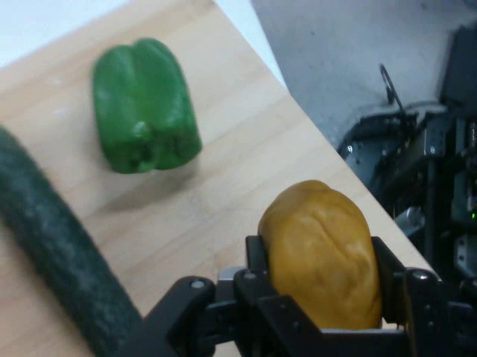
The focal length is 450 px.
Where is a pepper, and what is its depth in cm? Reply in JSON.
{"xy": [143, 105], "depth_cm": 27.1}
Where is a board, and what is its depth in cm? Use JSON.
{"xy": [223, 187], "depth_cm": 32.4}
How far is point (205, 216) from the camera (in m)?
0.32
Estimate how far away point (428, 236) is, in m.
0.63
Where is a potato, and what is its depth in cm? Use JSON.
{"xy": [322, 256], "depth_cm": 15.5}
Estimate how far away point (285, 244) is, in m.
0.16
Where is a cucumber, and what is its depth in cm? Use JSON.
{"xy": [60, 256], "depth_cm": 26.8}
